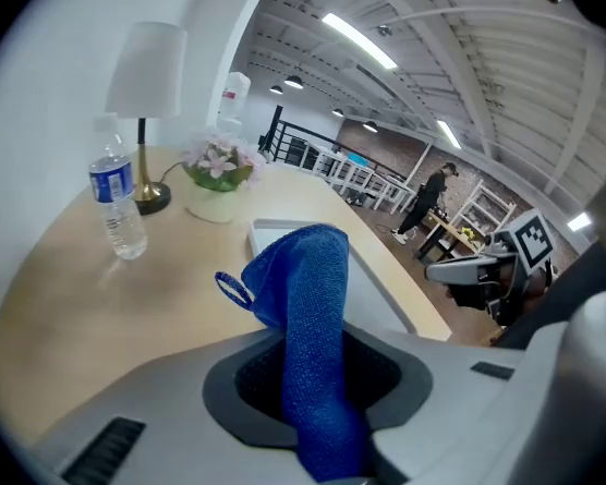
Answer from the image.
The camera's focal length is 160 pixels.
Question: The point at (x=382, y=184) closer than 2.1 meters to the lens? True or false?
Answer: false

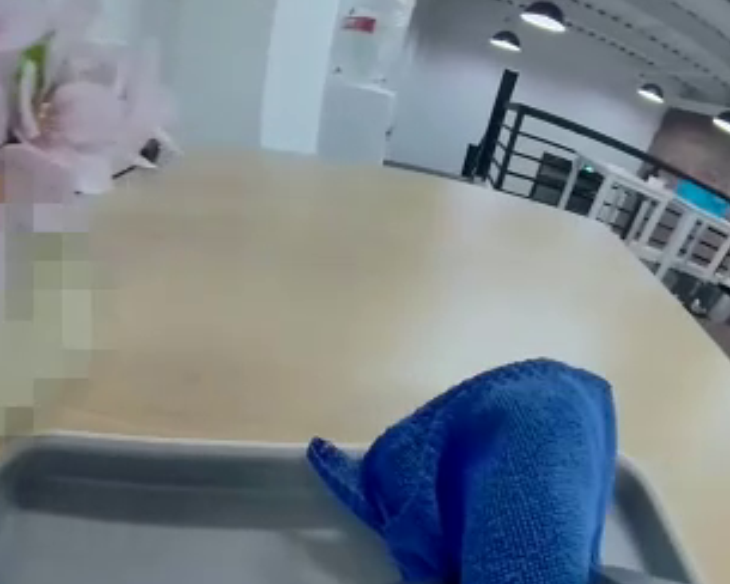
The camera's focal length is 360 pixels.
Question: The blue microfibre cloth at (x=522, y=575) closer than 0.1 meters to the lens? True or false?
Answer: true

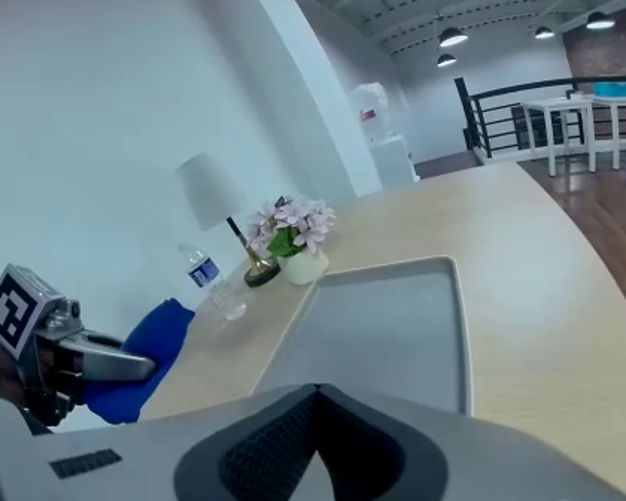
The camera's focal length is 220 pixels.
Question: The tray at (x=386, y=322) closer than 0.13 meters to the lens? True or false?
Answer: false

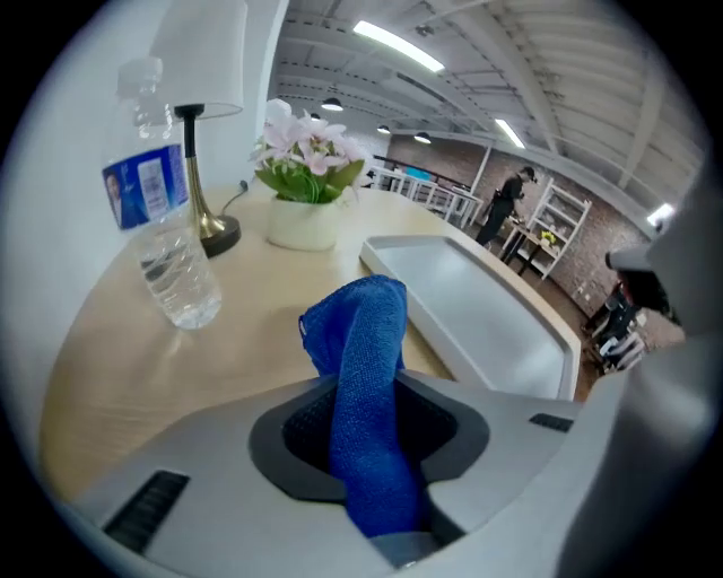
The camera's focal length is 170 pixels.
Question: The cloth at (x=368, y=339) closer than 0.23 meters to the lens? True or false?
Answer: true

